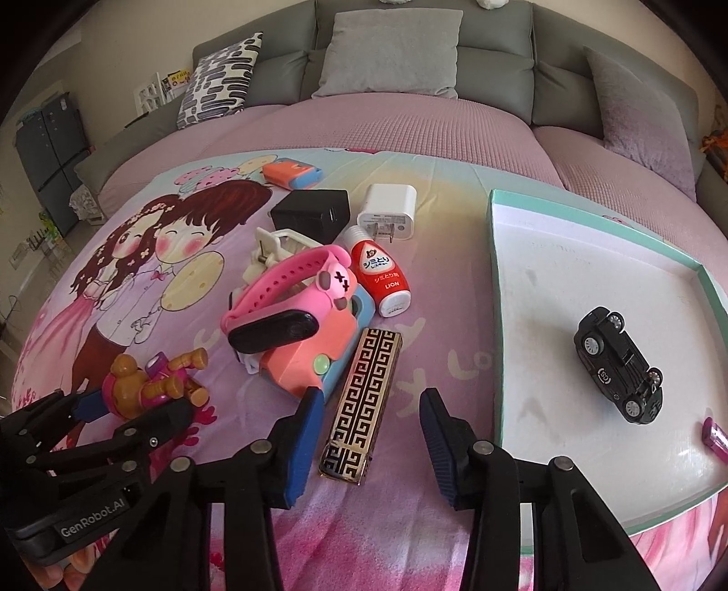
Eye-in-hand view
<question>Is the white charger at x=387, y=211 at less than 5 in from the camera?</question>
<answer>no</answer>
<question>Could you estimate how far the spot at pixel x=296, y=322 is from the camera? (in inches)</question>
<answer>roughly 4.2 in</answer>
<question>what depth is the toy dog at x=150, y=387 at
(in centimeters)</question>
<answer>roughly 11.5 cm</answer>
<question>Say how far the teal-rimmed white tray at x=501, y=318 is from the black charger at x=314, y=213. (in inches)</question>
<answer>roughly 5.6 in</answer>
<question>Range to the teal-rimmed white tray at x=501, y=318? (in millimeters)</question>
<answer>roughly 123 mm</answer>
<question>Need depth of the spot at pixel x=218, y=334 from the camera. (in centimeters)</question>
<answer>roughly 16.8 cm</answer>
